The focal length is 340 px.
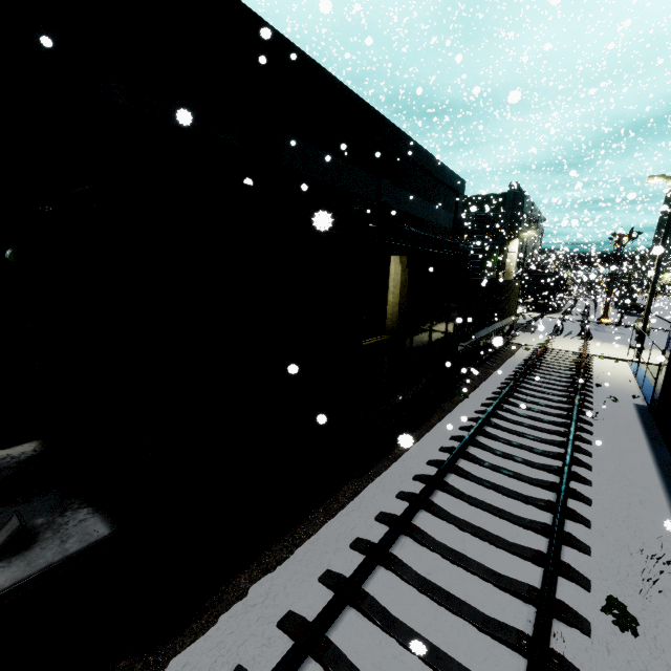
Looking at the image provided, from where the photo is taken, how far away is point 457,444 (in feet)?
28.3

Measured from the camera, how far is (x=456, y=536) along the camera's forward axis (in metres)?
5.60

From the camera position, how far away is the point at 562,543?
5496mm

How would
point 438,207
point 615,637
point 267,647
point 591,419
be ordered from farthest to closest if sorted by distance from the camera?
1. point 438,207
2. point 591,419
3. point 615,637
4. point 267,647

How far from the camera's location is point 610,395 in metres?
12.7

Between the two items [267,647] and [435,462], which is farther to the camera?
[435,462]

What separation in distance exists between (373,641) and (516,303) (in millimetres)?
23435

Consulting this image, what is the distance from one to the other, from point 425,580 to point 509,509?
2.60m

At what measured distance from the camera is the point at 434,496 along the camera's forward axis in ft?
21.4

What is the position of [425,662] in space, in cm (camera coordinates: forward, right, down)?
(373, 100, 363)

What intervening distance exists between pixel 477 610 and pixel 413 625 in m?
0.88

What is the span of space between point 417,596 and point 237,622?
2.35 meters

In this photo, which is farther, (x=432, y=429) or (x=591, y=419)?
(x=591, y=419)

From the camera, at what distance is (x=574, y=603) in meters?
4.50

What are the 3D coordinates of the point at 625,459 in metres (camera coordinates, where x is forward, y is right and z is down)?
(8.51, 7.35, 3.15)

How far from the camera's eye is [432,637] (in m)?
4.01

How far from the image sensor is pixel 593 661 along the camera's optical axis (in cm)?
386

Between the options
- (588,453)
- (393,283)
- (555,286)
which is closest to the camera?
(588,453)

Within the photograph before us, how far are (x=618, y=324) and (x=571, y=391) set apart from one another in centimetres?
3031

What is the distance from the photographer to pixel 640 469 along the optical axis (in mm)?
8102

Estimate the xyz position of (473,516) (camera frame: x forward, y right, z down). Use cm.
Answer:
(610, 251, 329)

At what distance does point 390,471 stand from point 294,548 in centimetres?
292

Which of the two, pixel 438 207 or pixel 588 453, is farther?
pixel 438 207
